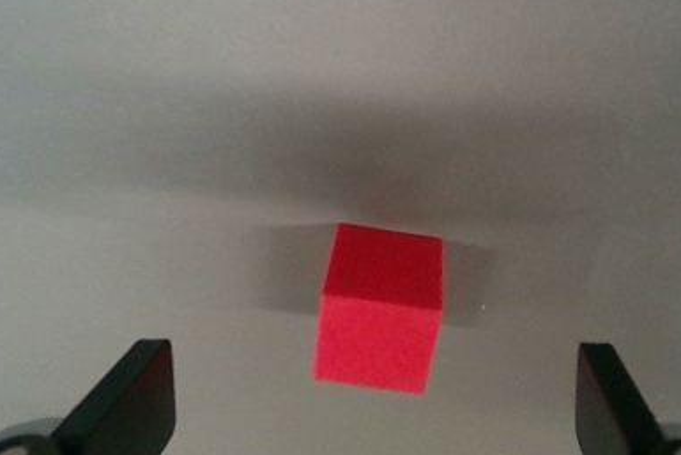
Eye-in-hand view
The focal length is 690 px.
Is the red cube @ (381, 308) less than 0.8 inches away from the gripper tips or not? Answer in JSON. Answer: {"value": false}
